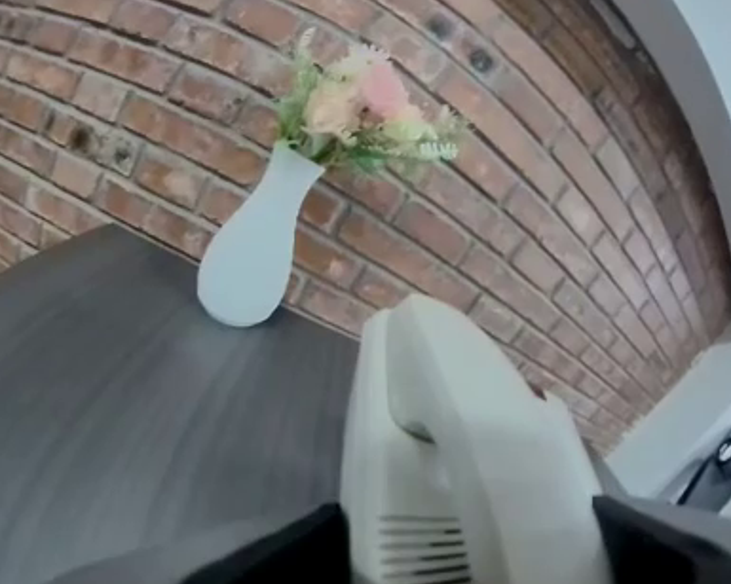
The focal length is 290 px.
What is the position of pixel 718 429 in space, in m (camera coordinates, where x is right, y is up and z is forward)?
(1.028, -0.349, 0.361)

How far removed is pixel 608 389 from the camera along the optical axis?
52.1 cm

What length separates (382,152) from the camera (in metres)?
0.26

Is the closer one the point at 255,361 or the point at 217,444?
the point at 217,444

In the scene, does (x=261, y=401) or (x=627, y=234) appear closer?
(x=261, y=401)

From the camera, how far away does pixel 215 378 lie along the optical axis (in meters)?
0.26

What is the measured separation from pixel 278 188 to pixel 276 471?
0.26 meters

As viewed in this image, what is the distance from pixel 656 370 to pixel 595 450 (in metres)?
0.30

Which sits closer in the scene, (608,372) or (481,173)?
(481,173)

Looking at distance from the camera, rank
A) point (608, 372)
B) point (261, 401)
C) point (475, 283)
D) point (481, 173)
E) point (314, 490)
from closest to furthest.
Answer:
1. point (314, 490)
2. point (261, 401)
3. point (481, 173)
4. point (475, 283)
5. point (608, 372)

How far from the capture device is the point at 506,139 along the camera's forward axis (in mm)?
362

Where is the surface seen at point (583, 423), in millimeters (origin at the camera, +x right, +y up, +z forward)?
(576, -339, 559)

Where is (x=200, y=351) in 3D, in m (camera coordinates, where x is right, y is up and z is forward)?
(-0.164, -0.051, 0.277)

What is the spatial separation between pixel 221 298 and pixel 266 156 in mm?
185

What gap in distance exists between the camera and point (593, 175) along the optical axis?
36.8cm

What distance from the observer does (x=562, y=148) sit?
0.36 metres

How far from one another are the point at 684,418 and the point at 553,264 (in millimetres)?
750

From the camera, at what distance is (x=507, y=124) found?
0.35m

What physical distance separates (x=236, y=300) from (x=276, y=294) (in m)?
0.05

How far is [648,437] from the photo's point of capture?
0.54 m

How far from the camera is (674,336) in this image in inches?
18.43

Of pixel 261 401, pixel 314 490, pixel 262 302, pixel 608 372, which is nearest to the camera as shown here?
pixel 314 490

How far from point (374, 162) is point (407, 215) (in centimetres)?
13.5
